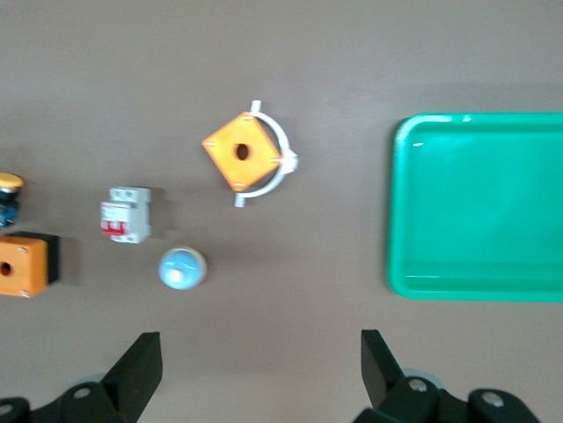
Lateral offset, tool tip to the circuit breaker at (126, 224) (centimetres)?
Left: 19.8 centimetres
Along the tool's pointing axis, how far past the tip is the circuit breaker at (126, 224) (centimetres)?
29.7 centimetres
